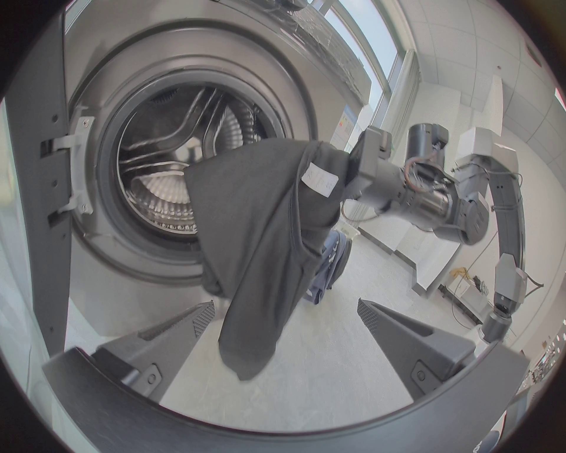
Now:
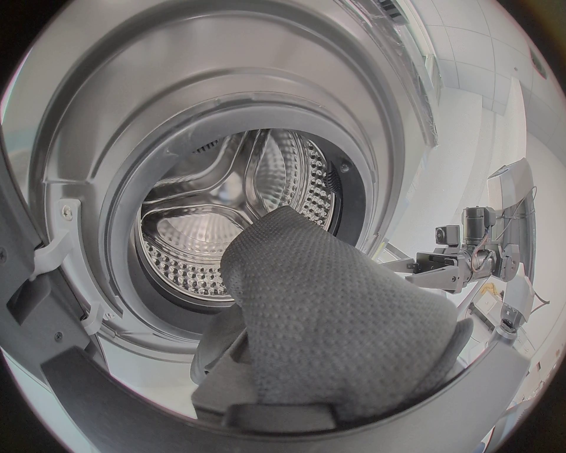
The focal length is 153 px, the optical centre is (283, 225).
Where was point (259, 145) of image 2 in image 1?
[217, 116]
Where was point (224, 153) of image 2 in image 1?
[187, 121]
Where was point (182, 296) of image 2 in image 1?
[140, 217]
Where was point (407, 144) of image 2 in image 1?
[313, 96]
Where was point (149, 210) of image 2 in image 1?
[126, 169]
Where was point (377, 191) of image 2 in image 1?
[289, 131]
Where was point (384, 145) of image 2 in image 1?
[286, 95]
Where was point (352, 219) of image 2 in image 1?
hidden
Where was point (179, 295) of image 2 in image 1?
[137, 215]
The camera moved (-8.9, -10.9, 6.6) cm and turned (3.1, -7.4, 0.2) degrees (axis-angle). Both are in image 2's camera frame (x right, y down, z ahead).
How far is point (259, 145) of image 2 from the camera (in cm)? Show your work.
Same point in image 1: (217, 116)
Lens distortion: too large to triangulate
Depth ≈ 35.5 cm
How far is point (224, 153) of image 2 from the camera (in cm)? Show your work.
Same point in image 1: (187, 121)
Lens distortion: too large to triangulate
Depth ≈ 31.8 cm
